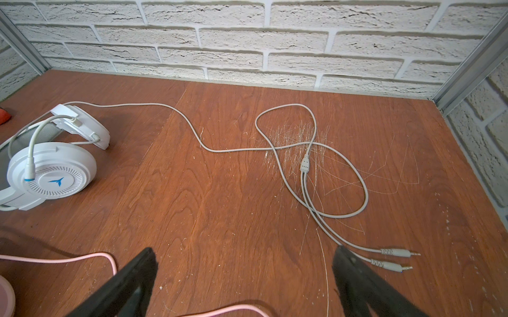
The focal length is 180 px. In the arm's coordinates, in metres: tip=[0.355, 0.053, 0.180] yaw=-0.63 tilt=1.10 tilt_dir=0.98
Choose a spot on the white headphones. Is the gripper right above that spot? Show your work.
White headphones: at (51, 169)
Spot straight below the gripper: (252, 277)
Error right in the picture ≈ -0.294 m
Error up in the picture ≈ 0.127 m
Picture right, in the arm's axes = (cos(yaw), sin(yaw)) = (cos(-0.63), sin(-0.63)) = (0.808, -0.589)
Picture up, in the arm's axes = (-sin(yaw), cos(yaw)) = (0.589, 0.808)
Move = error right · picture right + error up · picture up = -0.294 · (0.808, -0.589) + 0.127 · (0.589, 0.808) = (-0.163, 0.276) m
Goal = tip + move = (0.355, 0.053) + (-0.163, 0.276) = (0.192, 0.329) m
Distance to move = √((-0.163)² + 0.276²) = 0.321 m
Lined up (within 0.02 m)? 0.321 ≥ 0.02, so no
